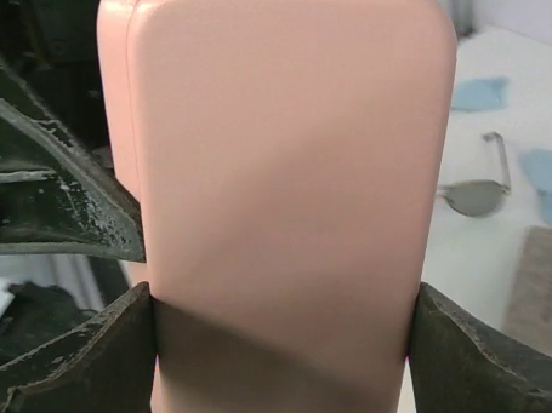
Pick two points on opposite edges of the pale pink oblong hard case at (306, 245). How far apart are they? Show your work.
Actual size ~ 6.5 cm
Endpoints: (145, 234), (422, 254)
Apparent size = sqrt((422 - 145)**2 + (254 - 234)**2) = 278 px
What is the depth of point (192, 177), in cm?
11.5
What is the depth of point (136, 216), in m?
0.14
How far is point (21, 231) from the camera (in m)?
0.16
